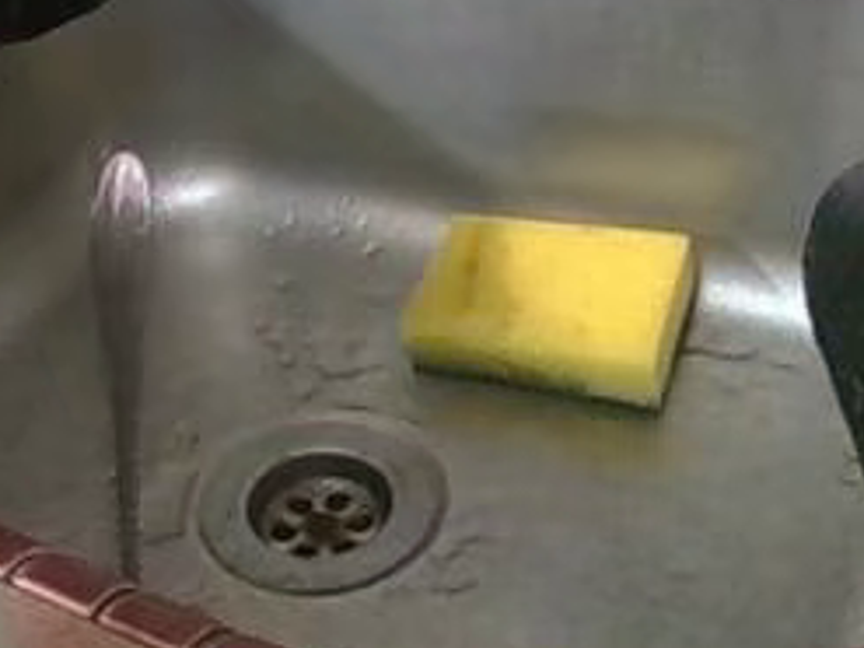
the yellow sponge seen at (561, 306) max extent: 10 cm
